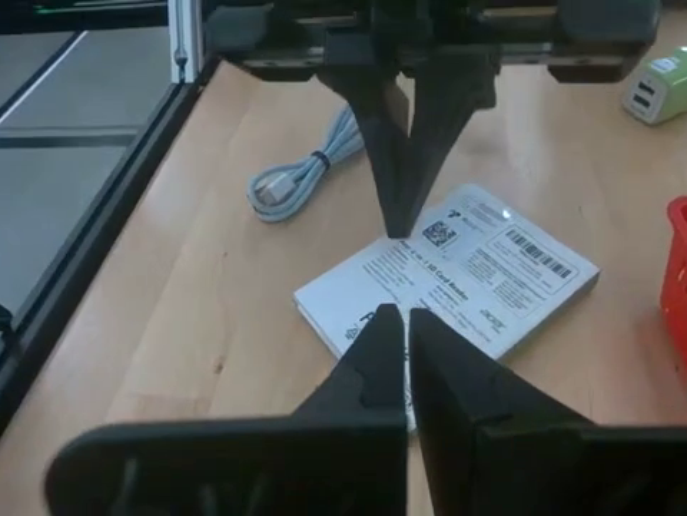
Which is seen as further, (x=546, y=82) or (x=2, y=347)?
(x=546, y=82)

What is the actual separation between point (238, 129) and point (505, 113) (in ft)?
0.621

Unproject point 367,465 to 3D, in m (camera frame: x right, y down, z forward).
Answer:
(0.002, 0.016, 0.037)

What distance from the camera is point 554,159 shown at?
277mm

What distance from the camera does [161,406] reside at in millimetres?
214

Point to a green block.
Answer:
(666, 83)

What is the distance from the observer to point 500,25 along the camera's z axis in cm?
18.3

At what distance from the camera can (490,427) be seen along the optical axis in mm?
59

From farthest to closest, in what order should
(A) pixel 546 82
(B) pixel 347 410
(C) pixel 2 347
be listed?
(A) pixel 546 82 → (C) pixel 2 347 → (B) pixel 347 410

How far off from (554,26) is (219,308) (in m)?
0.197

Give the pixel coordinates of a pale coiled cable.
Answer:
(298, 177)

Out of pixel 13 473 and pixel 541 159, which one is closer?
pixel 13 473

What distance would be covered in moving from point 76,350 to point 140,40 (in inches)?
93.24

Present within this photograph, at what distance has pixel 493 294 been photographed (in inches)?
8.11

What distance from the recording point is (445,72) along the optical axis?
18.9 centimetres

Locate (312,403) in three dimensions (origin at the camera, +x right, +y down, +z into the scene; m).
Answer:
(-0.004, 0.020, 0.063)

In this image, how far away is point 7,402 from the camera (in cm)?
22.6

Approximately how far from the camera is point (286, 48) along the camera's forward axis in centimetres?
21.1

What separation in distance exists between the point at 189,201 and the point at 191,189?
0.011 meters
